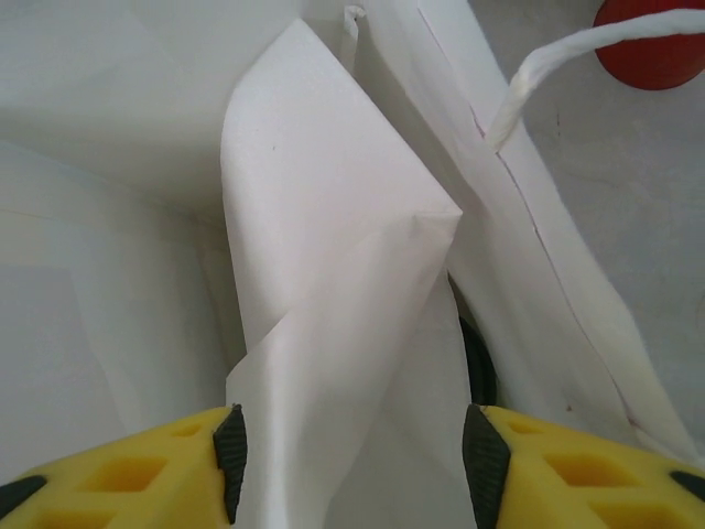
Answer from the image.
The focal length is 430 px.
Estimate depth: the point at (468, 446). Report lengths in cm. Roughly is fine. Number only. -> 9
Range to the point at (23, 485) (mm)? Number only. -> 62
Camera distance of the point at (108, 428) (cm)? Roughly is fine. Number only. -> 13
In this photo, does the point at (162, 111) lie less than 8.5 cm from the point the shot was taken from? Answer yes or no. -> no
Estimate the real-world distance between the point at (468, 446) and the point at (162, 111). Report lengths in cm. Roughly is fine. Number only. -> 13
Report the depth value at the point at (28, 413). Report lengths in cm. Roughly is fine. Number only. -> 11
